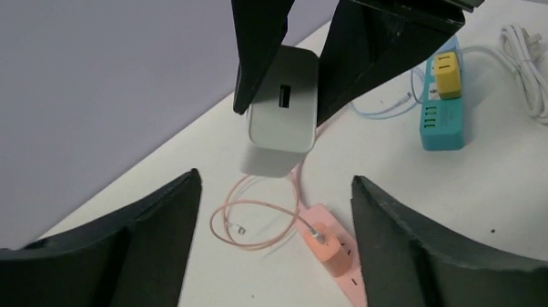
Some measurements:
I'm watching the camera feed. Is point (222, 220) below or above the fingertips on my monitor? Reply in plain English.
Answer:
In the photo, point (222, 220) is below the fingertips.
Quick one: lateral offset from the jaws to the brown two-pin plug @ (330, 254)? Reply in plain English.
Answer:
Roughly 44 mm to the right for the brown two-pin plug @ (330, 254).
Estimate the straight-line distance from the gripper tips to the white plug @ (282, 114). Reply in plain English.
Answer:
31 mm in a straight line.
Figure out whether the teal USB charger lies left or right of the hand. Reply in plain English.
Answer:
Easy: right.
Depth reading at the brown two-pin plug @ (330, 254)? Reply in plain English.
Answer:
Maybe 340 mm.
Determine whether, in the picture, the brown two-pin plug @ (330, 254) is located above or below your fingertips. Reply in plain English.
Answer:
In the picture, the brown two-pin plug @ (330, 254) is below the fingertips.
